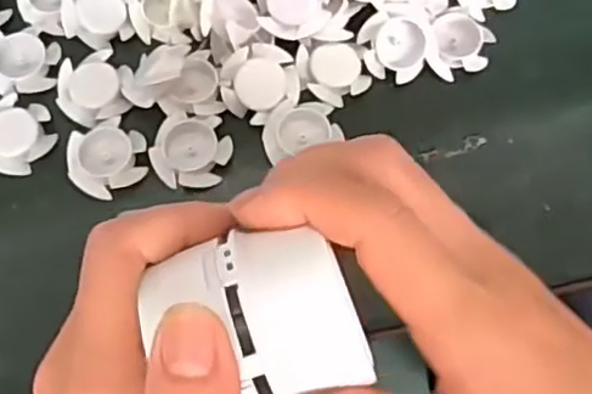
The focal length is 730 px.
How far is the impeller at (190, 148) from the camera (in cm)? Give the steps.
Opposite edges: (148, 152), (233, 152)
True size: about 4.4 cm
Apparent size = 233 - 148 = 85 px
Depth = focal length * true size / apparent size = 730 * 4.4 / 85 = 37.8 cm
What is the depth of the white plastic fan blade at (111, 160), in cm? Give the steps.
Opposite edges: (66, 168), (147, 168)
True size: about 4.1 cm
Apparent size = 147 - 66 = 81 px
Depth = focal length * true size / apparent size = 730 * 4.1 / 81 = 37.0 cm
